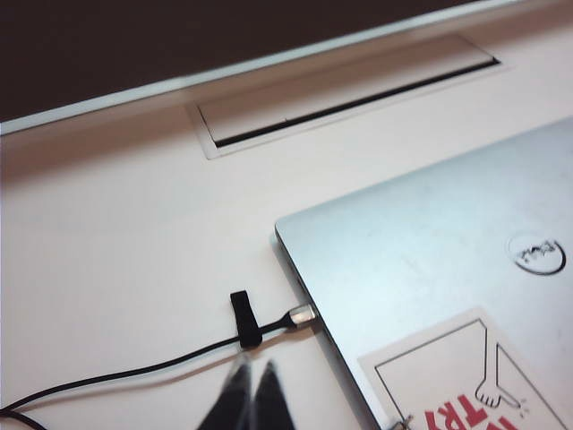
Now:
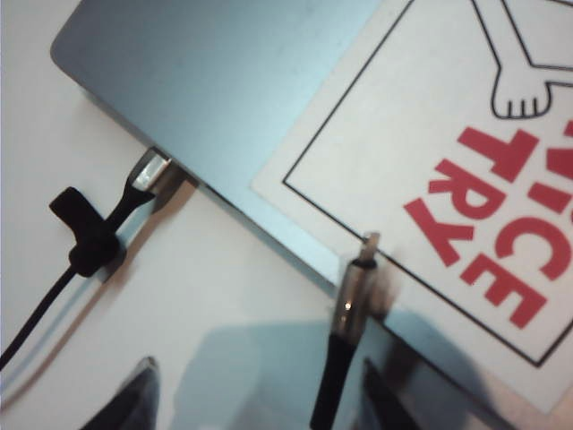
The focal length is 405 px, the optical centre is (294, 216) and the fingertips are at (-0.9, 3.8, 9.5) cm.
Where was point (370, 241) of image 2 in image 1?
[406, 420]
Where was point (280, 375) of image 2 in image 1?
out of view
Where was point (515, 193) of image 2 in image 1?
out of view
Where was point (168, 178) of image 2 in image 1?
[308, 323]
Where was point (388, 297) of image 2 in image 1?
out of view
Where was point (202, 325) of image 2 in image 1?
[290, 410]
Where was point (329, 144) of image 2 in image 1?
[404, 364]
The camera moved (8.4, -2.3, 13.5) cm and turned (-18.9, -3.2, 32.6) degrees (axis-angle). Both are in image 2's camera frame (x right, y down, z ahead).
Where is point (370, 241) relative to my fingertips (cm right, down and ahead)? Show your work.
In image 1: (406, 420)
Lens distortion: small
Corrected for the turn = (406, 420) rotated by (18.9, 3.2, -32.6) degrees = (473, 190)
Parallax in x = 473 − 370 = 103 px
Pixels from centre = 473 − 294 = 179 px
Depth = (focal length × move right − pixels from centre × move ahead) ÷ parallax = (405 × 8.4 − 179 × 13.5) ÷ 103 = (3402 − 2416.5) ÷ 103 = 985.5 ÷ 103 = 9.6 cm
Right of the camera = (x − centre x) × depth ÷ focal length = (370 − 294) × 9.6 ÷ 405 = 1.8 cm
Down from the camera = (y − centre y) × depth ÷ focal length = (241 − 216) × 9.6 ÷ 405 = 0.6 cm
From the fingertips = (right, down, depth) − fingertips = (1.8, 0.6, 9.6) − (-0.9, 3.8, 9.5) = (2.7, -3.2, 0.1) cm
Between the fingers? no
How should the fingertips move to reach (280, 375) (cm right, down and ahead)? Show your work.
In image 1: out of view, so can't triangulate
Estimated depth ≈ 12.5 cm
Right of the camera = (x − centre x) × depth ÷ focal length = (280 − 294) × 12.5 ÷ 405 = -0.4 cm
Down from the camera = (y − centre y) × depth ÷ focal length = (375 − 216) × 12.5 ÷ 405 = 4.9 cm
From the fingertips = (right, down, depth) − fingertips = (-0.4, 4.9, 12.5) − (-0.9, 3.8, 9.5) = (0.5, 1.1, 3.0) cm
Between the fingers? no
